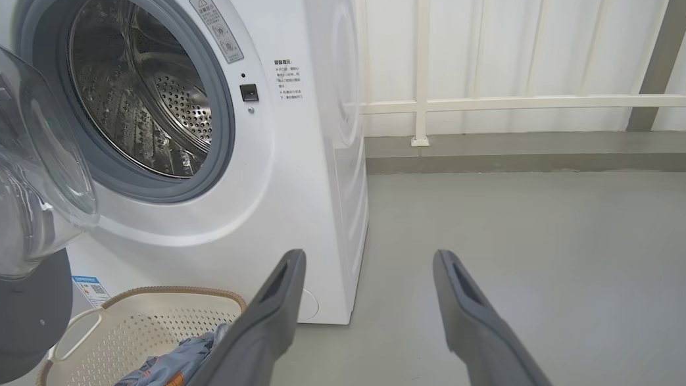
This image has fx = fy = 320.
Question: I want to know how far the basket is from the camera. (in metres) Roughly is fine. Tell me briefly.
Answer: Close to 0.61 metres.

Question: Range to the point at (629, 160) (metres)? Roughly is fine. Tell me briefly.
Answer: About 1.05 metres from the camera.

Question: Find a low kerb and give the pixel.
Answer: (563, 151)

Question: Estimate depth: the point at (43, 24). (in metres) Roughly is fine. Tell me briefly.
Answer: Estimated at 0.44 metres.

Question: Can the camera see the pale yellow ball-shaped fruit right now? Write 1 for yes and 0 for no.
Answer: 0

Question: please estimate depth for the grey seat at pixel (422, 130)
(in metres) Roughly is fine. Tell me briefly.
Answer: I don't see the grey seat anywhere in the frame.

